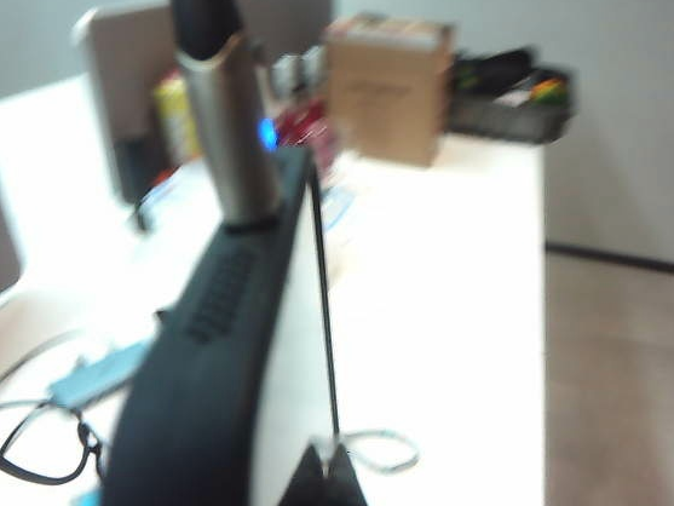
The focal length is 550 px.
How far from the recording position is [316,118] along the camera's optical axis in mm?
1006

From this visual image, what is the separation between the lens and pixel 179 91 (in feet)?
3.015

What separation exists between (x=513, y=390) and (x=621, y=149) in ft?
6.211

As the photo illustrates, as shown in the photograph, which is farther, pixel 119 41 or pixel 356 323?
pixel 119 41

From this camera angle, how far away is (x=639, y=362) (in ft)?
6.170

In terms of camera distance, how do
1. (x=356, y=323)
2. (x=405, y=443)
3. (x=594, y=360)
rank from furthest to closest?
(x=594, y=360), (x=356, y=323), (x=405, y=443)

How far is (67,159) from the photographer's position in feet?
3.967

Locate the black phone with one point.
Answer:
(208, 355)

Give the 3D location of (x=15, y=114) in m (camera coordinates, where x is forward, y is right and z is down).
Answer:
(1.446, -0.826, -0.357)

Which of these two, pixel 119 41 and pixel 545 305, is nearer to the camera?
pixel 119 41

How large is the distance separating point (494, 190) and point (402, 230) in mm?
297

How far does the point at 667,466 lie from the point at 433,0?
1.727 meters

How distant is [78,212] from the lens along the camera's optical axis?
39.40 inches

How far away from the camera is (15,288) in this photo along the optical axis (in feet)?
2.615

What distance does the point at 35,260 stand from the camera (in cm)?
86.2

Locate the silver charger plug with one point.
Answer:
(229, 124)

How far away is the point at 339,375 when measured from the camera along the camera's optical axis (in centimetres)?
67.1

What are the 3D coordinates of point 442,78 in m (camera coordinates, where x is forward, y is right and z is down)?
(1.184, 0.229, -0.380)

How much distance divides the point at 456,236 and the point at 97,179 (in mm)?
719
